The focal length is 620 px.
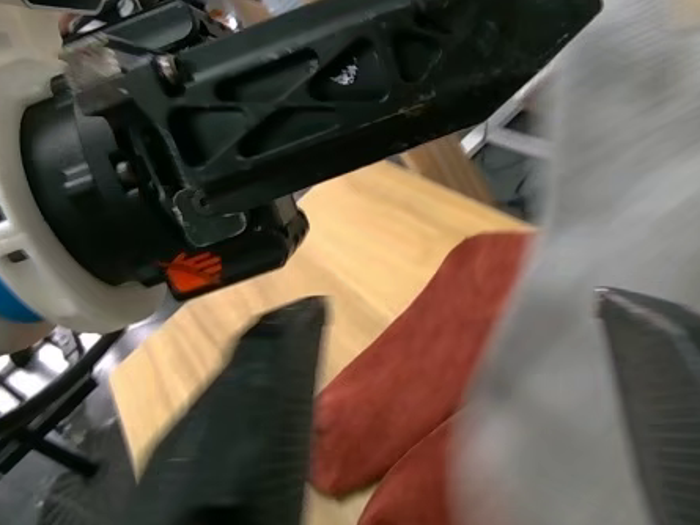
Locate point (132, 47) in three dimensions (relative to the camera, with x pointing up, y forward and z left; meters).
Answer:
(0.041, 0.119, 0.041)

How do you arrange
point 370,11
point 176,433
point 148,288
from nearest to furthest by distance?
point 176,433 → point 370,11 → point 148,288

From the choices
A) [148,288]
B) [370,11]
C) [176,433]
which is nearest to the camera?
[176,433]

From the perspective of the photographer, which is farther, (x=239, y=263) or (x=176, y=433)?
(x=239, y=263)

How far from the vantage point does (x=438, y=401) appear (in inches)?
13.53

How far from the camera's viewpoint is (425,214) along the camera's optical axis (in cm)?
46.9

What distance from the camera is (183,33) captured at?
11.8cm

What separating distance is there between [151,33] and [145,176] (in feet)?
0.091

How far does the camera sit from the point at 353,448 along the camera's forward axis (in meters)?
0.347

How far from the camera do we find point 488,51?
10.6cm

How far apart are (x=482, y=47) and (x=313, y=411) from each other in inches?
2.67

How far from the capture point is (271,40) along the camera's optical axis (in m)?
0.107

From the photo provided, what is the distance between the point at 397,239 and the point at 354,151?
1.169ft

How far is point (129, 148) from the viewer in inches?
4.81

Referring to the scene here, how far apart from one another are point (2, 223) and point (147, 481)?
0.083 meters

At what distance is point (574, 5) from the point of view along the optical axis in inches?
4.26

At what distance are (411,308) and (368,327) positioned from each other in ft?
0.113

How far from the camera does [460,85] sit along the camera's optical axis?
10.7 cm

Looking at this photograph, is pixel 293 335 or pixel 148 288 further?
pixel 148 288

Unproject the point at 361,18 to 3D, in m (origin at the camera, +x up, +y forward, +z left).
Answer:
(0.042, 0.103, -0.002)

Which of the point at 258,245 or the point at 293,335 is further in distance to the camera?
the point at 258,245

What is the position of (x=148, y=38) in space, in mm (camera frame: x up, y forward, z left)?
(44, 122, 39)

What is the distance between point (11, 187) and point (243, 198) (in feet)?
0.155
